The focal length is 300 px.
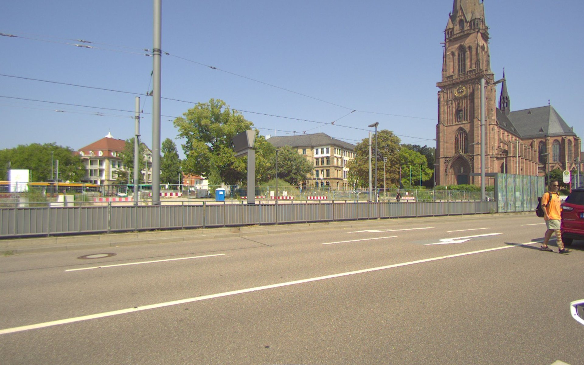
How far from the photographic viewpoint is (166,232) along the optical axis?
9771 millimetres

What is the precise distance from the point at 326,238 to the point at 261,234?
96.9 inches

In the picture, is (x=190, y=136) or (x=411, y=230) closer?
(x=411, y=230)

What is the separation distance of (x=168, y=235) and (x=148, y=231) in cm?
70

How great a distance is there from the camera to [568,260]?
6232mm

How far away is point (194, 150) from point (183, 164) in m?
6.80

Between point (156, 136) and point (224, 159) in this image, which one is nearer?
point (156, 136)

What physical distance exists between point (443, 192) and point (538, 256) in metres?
76.5

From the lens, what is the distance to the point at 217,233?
10.1m

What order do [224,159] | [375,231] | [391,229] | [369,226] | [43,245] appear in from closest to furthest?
1. [43,245]
2. [375,231]
3. [391,229]
4. [369,226]
5. [224,159]

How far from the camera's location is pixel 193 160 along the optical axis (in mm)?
60593

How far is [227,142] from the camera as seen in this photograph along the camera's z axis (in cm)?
6446

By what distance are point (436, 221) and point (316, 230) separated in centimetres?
762

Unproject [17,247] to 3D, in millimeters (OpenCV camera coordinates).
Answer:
(-6979, 1512, 7550)

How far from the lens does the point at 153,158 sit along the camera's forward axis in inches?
387

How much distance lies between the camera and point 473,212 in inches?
753

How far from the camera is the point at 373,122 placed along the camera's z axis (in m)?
15.0

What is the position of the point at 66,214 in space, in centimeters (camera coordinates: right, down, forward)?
(-651, 83, 856)

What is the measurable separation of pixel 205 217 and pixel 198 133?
56677mm

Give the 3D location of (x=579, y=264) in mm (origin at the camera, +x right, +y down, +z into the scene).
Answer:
(5695, 1527, 5984)

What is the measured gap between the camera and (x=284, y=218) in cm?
1215

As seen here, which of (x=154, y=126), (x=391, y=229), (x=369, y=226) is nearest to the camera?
(x=154, y=126)

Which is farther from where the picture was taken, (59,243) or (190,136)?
(190,136)
